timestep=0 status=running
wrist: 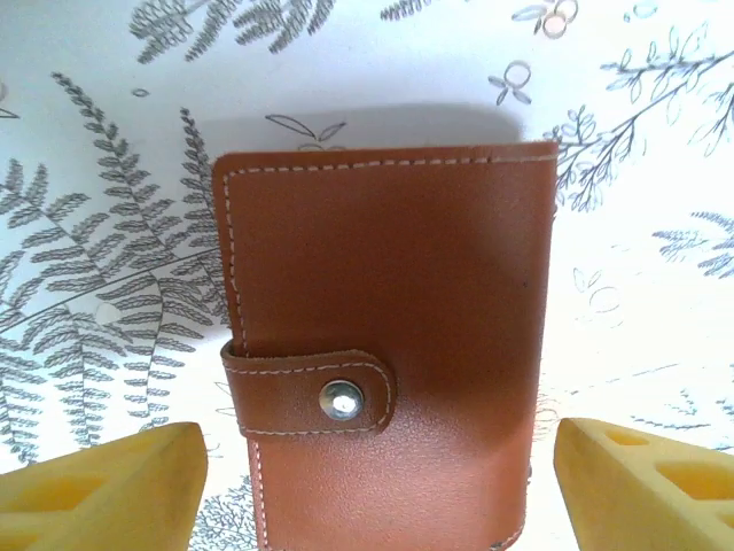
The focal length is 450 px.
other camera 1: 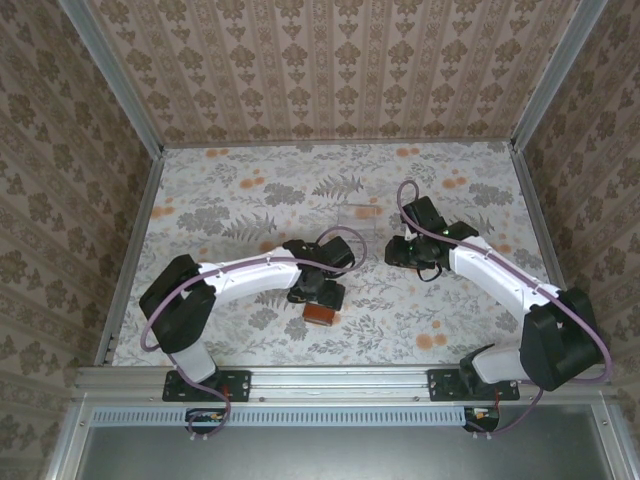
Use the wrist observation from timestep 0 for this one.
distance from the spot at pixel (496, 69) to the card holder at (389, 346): 6.8 centimeters
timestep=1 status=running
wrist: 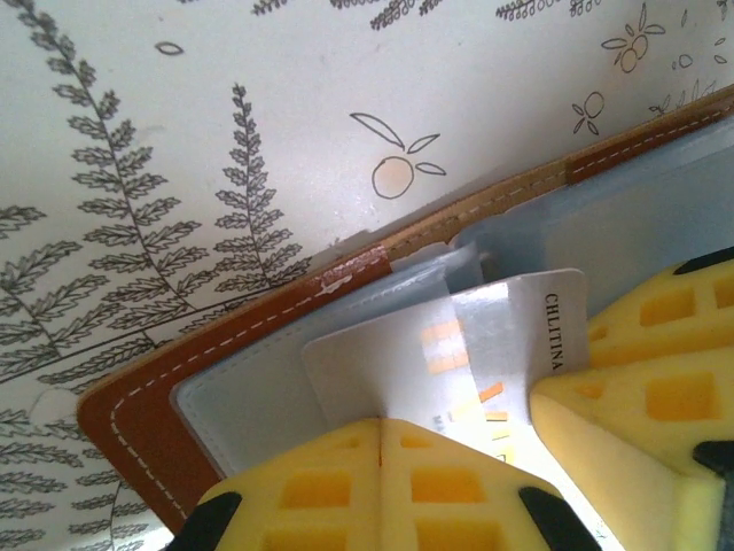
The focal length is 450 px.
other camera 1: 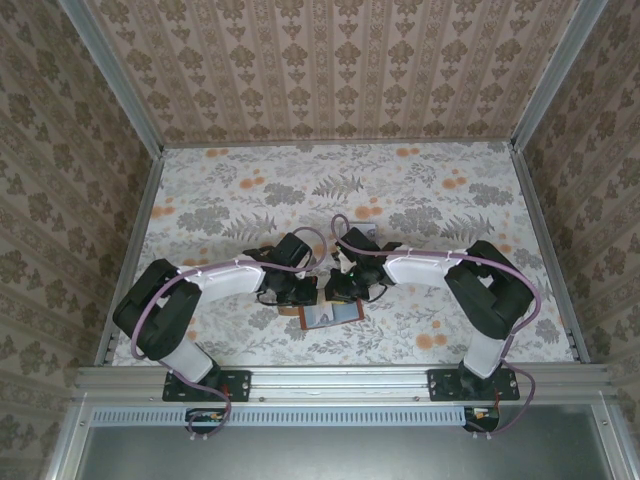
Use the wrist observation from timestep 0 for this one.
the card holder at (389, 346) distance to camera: 9.7 centimeters
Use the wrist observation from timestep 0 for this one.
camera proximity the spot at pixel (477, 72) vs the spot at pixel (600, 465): the spot at pixel (600, 465)
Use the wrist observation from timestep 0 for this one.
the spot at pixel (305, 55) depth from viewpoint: 10.0 centimeters
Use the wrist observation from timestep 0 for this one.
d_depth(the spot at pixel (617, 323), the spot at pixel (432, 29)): 2.6 centimeters
